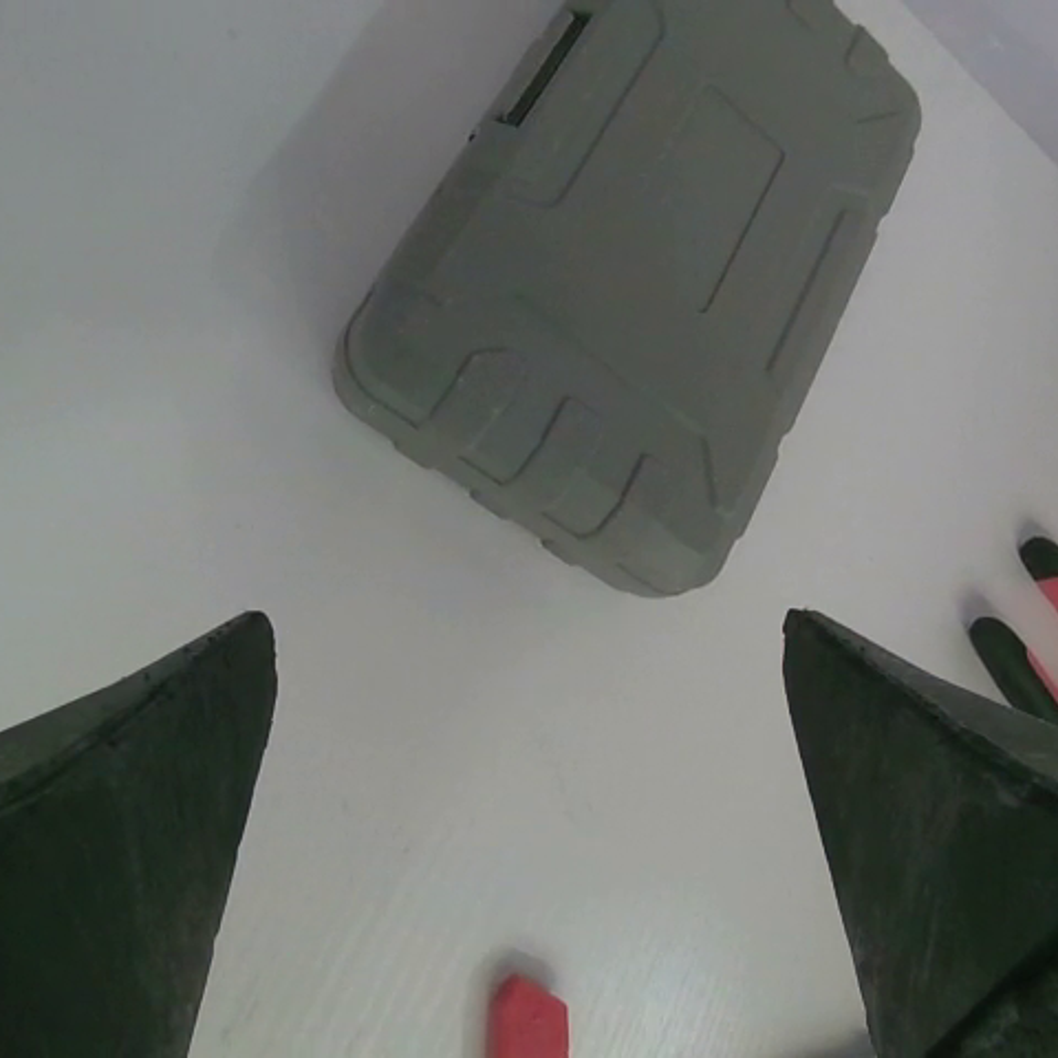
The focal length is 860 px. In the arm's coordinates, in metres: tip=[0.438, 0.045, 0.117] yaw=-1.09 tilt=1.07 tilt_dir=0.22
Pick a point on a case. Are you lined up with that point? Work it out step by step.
Case: pixel (589, 336)
Spot straight below the gripper: (382, 643)
Error right in the picture ≈ 0.040 m
Error up in the picture ≈ 0.078 m
Picture right, in the arm's axes = (cos(yaw), sin(yaw)) = (cos(-1.09), sin(-1.09)) = (0.462, -0.887)
Picture up, in the arm's axes = (-sin(yaw), cos(yaw)) = (0.887, 0.462)
Move = error right × picture right + error up × picture up = 0.040 × (0.462, -0.887) + 0.078 × (0.887, 0.462) = (0.088, 0.001) m
Target = tip + move = (0.438, 0.045) + (0.088, 0.001) = (0.526, 0.046) m
Distance to move = √(0.088² + 0.001²) = 0.088 m
Lined up (within 0.02 m)? 0.088 ≥ 0.02, so no
